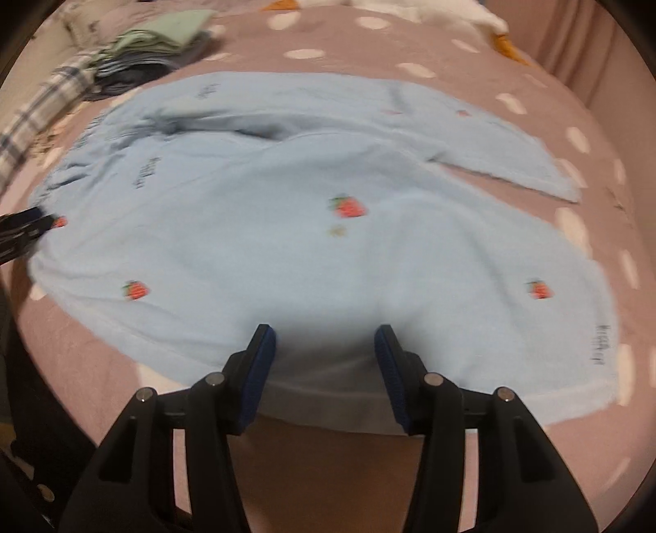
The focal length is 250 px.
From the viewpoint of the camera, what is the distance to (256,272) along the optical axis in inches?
5.20

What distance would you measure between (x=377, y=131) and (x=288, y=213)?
107 millimetres

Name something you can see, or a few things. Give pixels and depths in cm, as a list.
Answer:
- pants (328, 229): 14.7 cm

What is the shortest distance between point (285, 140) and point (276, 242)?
8.2 cm

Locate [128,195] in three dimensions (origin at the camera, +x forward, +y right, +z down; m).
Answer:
(0.150, -0.163, -0.058)

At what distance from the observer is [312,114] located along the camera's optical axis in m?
0.18

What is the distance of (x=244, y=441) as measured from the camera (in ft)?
0.32

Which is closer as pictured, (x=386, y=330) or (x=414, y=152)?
(x=386, y=330)

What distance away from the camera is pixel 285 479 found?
0.297 feet

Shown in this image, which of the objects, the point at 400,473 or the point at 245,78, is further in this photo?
the point at 245,78

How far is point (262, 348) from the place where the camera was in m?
0.10

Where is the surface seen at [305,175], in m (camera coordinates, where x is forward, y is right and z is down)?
(0.159, -0.016, -0.061)

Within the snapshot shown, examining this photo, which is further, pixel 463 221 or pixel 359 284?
pixel 463 221

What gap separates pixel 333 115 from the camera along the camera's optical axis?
0.19 metres

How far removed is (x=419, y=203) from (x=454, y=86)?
0.33 meters

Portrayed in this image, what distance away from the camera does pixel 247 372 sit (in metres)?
0.08

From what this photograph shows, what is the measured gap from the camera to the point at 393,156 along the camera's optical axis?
6.66 inches

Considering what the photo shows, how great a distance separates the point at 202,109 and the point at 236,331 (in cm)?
19.7
